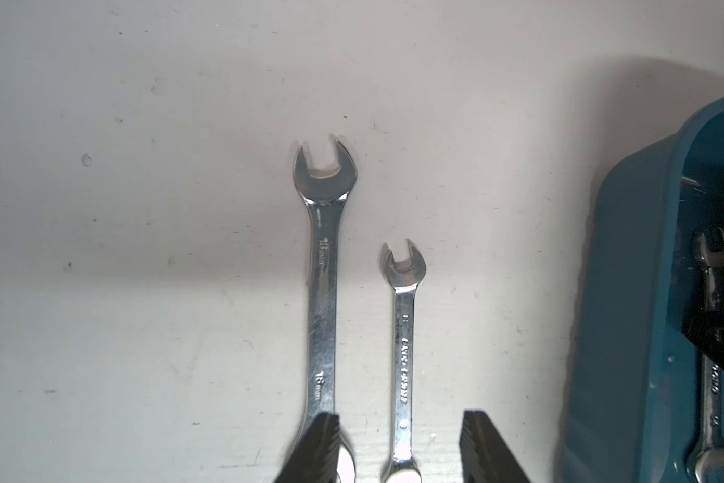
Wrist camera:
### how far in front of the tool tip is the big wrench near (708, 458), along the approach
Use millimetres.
Roughly 65 millimetres.

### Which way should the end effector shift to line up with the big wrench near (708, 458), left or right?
Right.

